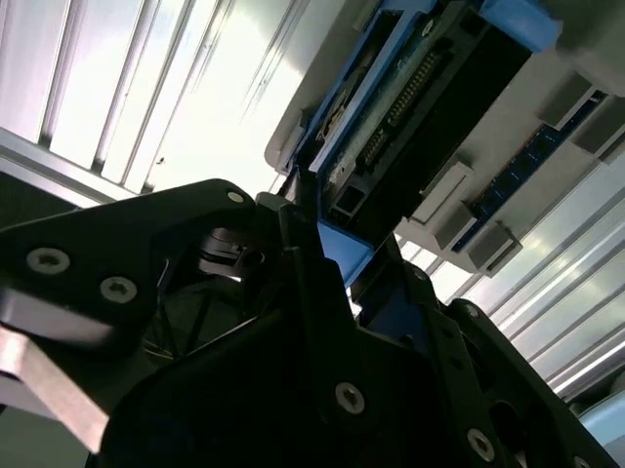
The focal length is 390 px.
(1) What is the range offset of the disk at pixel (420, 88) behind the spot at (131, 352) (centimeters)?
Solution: approx. 4.2 cm
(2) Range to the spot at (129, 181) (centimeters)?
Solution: approx. 30.4 cm
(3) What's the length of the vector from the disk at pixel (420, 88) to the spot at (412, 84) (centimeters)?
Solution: approx. 0.3 cm
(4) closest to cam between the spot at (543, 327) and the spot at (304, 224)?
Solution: the spot at (304, 224)
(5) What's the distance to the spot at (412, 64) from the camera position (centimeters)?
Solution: approx. 11.1 cm
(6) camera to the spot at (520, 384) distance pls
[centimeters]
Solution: approx. 9.6 cm
